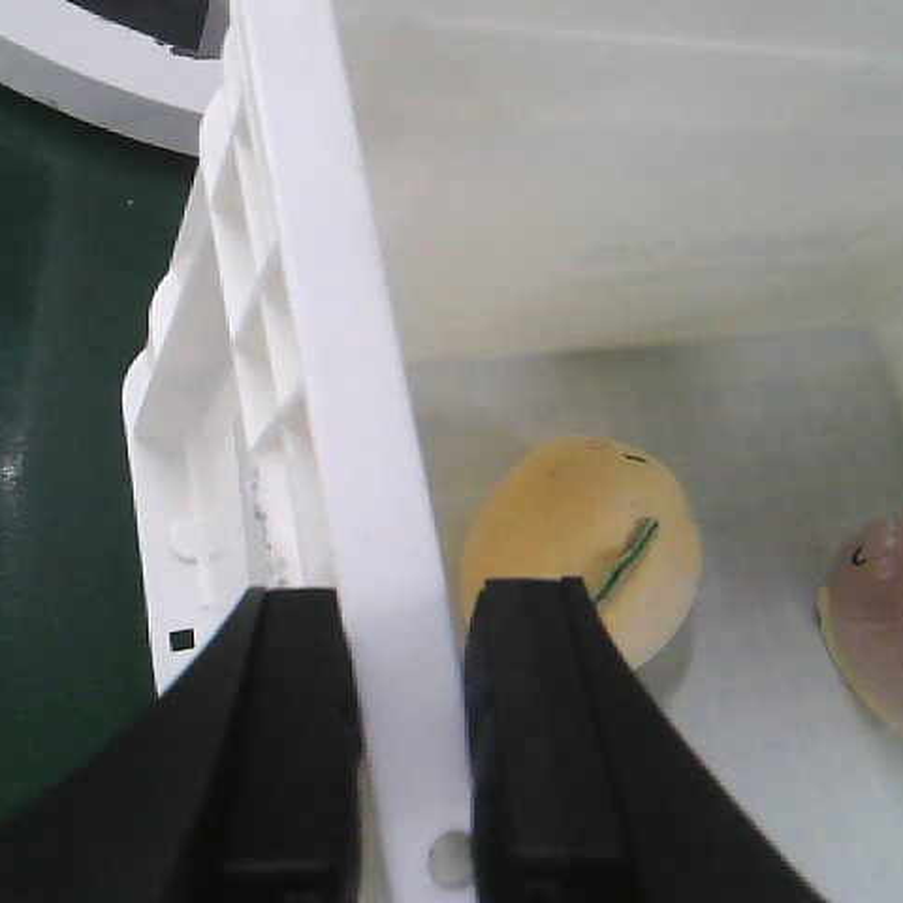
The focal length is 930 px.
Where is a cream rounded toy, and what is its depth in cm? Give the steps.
Position in the image: (591, 508)
Opposite edges: (478, 515), (698, 574)
Size in pixels = √((698 - 478)² + (574 - 515)²) = 228 px
Actual size ≈ 8.2 cm
Depth = focal length · actual size / size in pixels = 930 · 8.2 / 228 = 33.4 cm
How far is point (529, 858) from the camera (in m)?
0.070
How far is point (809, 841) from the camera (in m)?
0.368
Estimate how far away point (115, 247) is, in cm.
40.5
